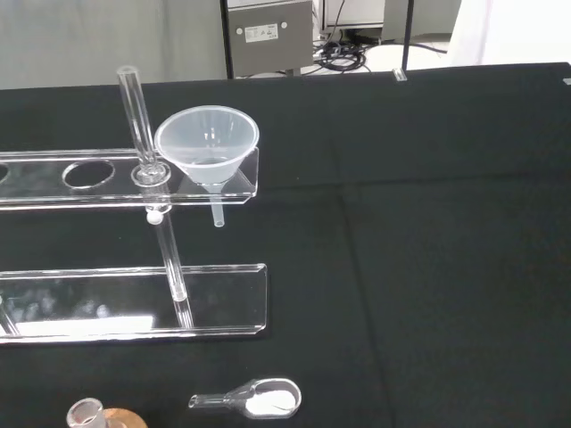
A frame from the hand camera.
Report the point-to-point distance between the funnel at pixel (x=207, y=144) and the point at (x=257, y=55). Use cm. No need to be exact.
Estimated: 163 centimeters.
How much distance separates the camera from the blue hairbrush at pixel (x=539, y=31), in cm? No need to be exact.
This image doesn't seem to have a blue hairbrush in it.
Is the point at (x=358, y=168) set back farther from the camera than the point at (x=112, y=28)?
No
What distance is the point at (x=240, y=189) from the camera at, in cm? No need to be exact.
I'd estimate 48 centimeters.
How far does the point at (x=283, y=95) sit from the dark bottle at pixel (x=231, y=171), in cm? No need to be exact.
I don't see any dark bottle in this image.
